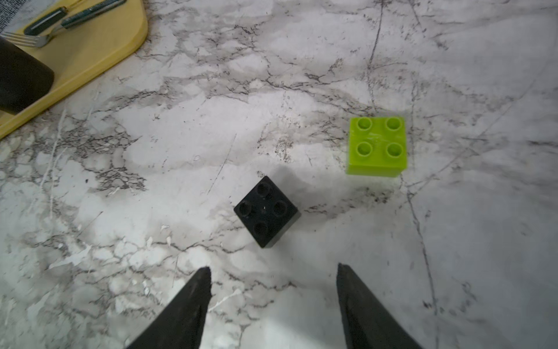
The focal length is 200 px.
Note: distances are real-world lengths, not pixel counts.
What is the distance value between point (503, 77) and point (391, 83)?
67 millimetres

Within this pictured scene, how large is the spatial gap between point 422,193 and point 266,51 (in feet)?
0.574

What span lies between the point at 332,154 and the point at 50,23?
1.713 ft

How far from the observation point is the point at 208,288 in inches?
3.77

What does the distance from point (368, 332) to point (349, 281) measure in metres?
0.019

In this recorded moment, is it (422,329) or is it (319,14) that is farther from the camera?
(319,14)

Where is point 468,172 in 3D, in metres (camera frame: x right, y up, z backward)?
(0.121, -0.002, -0.119)

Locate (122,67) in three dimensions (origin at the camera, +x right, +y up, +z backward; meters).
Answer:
(-0.192, 0.122, -0.250)

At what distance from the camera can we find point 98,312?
154mm

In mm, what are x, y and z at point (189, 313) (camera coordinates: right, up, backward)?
(-32, -51, -74)

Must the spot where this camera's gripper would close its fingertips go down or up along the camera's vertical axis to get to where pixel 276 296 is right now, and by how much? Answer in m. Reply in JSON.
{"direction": "down", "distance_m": 0.026}

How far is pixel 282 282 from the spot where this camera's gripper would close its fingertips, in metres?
0.037

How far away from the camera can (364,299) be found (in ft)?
0.241

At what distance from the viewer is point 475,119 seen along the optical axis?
0.128 meters

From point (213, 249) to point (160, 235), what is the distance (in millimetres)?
51

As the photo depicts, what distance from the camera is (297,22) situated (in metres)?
0.195

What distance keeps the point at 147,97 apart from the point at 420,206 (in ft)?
0.882

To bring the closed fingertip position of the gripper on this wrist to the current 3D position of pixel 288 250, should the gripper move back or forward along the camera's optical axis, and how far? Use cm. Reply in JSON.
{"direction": "forward", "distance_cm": 3.7}

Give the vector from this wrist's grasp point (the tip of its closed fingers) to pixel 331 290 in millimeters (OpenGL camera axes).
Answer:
(35, -18, -24)

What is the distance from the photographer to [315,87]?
0.166 m

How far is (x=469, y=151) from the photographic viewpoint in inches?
4.83

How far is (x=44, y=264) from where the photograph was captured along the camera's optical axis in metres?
0.183

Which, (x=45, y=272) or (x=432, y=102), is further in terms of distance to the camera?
(x=45, y=272)

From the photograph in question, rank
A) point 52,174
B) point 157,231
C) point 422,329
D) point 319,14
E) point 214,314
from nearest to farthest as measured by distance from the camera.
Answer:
1. point 422,329
2. point 214,314
3. point 157,231
4. point 319,14
5. point 52,174

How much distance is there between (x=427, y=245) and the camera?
0.373 ft

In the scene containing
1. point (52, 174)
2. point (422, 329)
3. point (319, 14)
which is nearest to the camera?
point (422, 329)

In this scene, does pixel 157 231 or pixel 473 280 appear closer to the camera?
pixel 473 280
